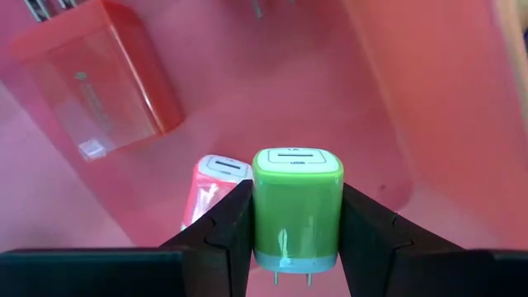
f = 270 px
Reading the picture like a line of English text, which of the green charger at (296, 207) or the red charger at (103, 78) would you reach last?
the green charger
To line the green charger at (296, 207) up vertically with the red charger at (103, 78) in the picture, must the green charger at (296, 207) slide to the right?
no
